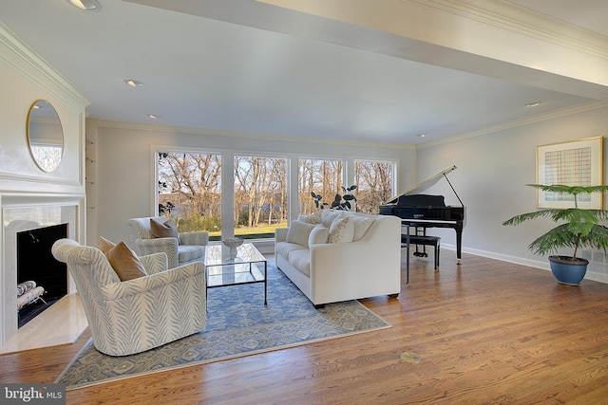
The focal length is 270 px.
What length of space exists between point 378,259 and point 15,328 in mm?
3481

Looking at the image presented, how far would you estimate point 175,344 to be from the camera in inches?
84.2

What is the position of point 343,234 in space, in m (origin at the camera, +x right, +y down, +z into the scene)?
(0.44, 0.36, 2.98)

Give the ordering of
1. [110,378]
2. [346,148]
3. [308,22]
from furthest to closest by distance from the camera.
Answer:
1. [346,148]
2. [110,378]
3. [308,22]

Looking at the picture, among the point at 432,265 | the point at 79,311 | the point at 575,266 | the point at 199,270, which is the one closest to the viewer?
the point at 199,270

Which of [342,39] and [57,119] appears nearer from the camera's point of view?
[342,39]

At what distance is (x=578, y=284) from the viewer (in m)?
3.53

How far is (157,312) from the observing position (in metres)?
2.05

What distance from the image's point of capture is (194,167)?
16.9ft

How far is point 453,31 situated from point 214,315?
310 cm

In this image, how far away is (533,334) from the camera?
7.56ft

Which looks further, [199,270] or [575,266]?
[575,266]

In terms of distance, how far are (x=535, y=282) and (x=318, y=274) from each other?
10.5 ft

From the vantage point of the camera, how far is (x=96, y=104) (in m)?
3.69

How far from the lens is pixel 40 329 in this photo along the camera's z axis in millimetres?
2449

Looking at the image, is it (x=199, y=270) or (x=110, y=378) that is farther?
(x=199, y=270)

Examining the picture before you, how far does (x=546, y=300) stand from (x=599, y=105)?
2.84m

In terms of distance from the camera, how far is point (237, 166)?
5.42m

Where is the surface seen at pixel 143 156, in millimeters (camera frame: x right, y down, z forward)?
(-2862, -832, 4746)

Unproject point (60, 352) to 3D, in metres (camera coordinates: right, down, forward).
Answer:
(-1.91, 1.18, 2.09)

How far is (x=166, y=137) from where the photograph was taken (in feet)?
15.9

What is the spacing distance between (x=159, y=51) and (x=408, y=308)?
11.5ft

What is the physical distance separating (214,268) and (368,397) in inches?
92.7
